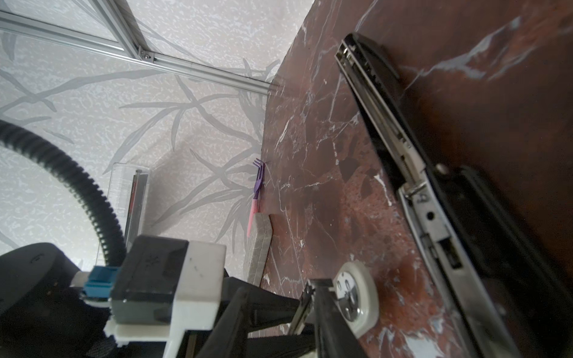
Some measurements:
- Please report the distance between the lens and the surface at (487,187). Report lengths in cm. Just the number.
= 9.5
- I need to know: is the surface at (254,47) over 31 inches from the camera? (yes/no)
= no
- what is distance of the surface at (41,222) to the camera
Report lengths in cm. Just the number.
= 53.5
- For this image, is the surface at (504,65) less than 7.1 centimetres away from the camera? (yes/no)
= no
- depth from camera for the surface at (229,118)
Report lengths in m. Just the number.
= 0.691
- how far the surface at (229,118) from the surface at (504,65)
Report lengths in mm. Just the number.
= 680
